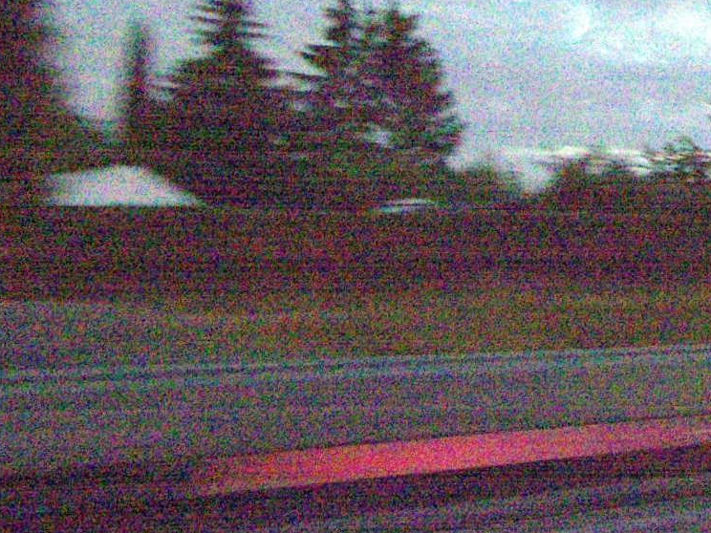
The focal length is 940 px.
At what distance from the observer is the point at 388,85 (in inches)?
2141

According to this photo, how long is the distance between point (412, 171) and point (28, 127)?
22584mm

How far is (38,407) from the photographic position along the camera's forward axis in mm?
5377

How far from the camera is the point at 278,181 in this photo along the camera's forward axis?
33.5m

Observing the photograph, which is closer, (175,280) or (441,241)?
(175,280)

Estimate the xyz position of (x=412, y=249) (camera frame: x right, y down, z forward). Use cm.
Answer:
(141, -39, 2292)

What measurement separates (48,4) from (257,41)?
15.5 metres

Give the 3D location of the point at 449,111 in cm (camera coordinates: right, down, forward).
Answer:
(557, -878, 5550)

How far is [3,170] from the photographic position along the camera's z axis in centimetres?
1951

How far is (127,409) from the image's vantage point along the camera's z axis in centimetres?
546

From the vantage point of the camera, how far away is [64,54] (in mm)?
20643

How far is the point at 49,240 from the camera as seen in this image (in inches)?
807

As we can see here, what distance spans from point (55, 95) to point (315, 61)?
112 feet

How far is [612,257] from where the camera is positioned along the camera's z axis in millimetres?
24823

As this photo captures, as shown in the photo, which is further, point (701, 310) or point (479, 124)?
point (479, 124)

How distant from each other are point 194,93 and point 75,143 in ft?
20.9

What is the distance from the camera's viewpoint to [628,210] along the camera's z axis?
28295mm

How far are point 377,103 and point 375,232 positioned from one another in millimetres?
34985

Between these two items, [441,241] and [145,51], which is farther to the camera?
[145,51]

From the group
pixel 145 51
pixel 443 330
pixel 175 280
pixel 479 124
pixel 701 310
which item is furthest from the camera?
pixel 479 124

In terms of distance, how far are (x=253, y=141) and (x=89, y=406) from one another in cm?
2855

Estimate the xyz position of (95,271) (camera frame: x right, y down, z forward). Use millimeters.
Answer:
(-5033, 88, 20715)

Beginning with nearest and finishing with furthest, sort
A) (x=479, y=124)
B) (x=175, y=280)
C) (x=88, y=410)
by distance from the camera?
(x=88, y=410)
(x=175, y=280)
(x=479, y=124)
